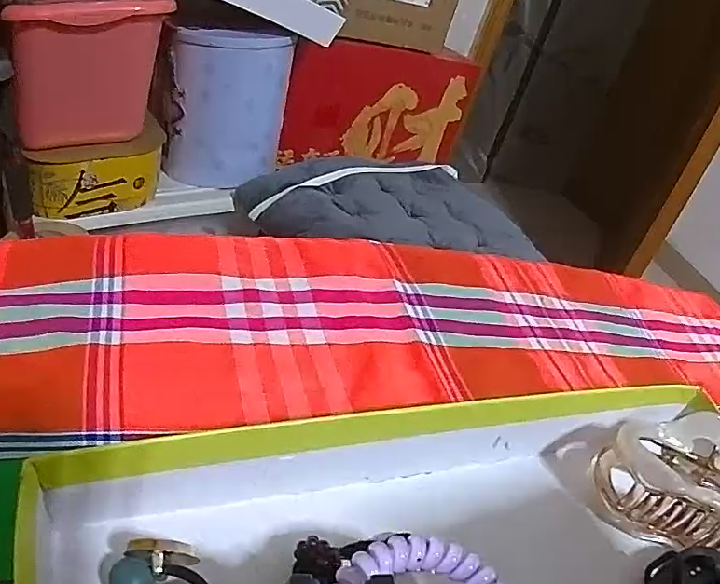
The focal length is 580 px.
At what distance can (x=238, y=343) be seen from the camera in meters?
0.23

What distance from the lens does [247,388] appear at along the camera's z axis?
8.21 inches

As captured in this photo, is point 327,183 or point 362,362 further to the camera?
point 327,183

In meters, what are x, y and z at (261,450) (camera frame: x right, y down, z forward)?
(-0.028, 0.045, 0.157)

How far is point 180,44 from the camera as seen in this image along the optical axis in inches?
29.90

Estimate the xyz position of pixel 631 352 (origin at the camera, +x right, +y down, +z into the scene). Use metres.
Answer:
(0.160, 0.028, 0.312)

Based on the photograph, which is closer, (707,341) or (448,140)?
(707,341)

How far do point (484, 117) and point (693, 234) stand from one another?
2.727 feet

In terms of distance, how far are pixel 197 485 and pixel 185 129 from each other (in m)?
0.79

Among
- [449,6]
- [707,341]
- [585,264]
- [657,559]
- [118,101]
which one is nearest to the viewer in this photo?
[657,559]

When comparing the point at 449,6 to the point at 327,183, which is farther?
the point at 449,6

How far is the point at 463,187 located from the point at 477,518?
82.5 centimetres

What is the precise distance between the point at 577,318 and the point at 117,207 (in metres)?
0.66

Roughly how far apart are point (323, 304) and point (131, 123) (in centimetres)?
62.1

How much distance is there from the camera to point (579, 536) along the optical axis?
188 mm

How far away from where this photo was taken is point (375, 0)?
909mm

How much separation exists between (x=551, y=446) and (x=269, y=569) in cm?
12.6

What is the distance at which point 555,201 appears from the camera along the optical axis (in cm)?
202.9

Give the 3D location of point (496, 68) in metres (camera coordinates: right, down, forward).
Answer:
(0.408, -0.708, 1.642)

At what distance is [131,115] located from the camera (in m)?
0.73

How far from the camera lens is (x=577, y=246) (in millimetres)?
1758

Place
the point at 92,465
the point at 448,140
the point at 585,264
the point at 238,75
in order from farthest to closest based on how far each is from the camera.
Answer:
the point at 585,264 → the point at 448,140 → the point at 238,75 → the point at 92,465

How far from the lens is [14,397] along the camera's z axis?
176 mm
